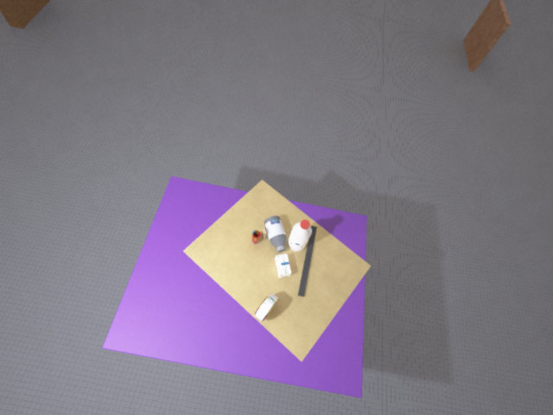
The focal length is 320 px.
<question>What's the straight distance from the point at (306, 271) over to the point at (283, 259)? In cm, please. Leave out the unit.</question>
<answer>9.2</answer>
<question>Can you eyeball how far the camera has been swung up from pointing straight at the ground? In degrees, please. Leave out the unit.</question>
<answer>29</answer>
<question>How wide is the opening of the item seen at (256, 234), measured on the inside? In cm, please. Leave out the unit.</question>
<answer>2.3</answer>
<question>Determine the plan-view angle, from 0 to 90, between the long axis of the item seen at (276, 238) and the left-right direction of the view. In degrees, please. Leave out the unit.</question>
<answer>73</answer>
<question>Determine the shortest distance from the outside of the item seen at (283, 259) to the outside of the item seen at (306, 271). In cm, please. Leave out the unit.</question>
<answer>3.9</answer>
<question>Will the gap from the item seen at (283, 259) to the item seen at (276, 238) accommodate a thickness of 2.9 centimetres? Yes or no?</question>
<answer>no</answer>
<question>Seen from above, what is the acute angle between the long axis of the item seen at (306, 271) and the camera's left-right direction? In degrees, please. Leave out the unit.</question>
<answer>77</answer>
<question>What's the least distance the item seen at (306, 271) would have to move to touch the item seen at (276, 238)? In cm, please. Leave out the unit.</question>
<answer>7.6</answer>
